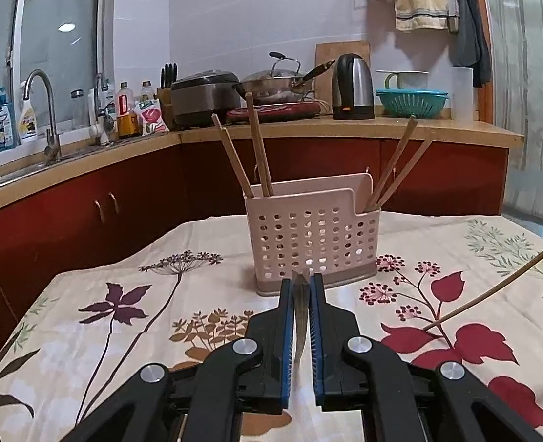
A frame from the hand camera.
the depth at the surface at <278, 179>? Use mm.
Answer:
It's 959 millimetres away.
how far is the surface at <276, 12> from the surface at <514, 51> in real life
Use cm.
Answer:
Estimated: 130.3 centimetres.
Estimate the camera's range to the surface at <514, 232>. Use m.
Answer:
Close to 0.488 metres.
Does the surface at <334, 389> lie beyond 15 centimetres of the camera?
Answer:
No
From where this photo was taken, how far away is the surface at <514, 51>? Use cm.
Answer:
It's roughly 99.6 centimetres from the lens.
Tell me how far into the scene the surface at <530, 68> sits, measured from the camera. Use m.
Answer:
Looks like 0.988 metres.
